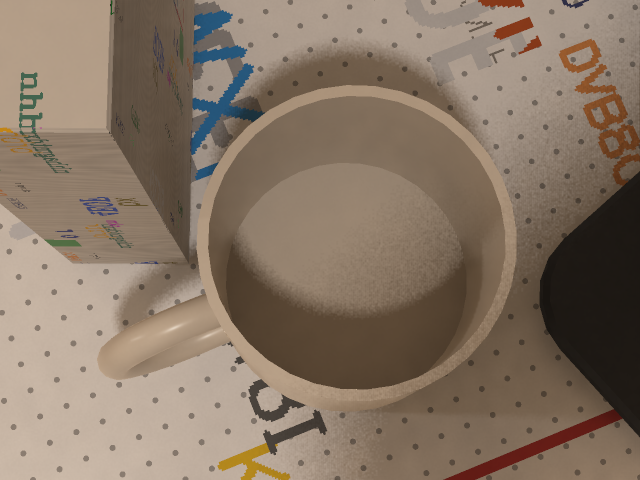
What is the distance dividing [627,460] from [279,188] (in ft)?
0.466

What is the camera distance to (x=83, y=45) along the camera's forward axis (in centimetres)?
25.4

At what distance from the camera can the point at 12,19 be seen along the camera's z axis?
255 millimetres

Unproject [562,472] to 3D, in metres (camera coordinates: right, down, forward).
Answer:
(0.078, 0.074, 0.420)

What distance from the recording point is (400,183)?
43.0 centimetres

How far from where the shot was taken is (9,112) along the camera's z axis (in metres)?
0.252

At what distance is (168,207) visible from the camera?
0.361 metres

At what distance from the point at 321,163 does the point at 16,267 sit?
4.13 inches

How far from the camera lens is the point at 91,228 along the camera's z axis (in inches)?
14.19

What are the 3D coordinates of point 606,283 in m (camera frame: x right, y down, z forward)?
(0.092, 0.014, 0.419)

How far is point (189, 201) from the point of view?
428 millimetres

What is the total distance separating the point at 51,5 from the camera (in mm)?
256

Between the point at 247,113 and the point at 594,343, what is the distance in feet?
0.445

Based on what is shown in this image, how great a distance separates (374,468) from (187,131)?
12.3cm

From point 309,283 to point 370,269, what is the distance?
0.020m

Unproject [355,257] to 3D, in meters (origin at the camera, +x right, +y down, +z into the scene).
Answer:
(0.012, 0.006, 0.426)

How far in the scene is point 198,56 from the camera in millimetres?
440

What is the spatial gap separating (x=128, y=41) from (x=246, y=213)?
15.2 centimetres
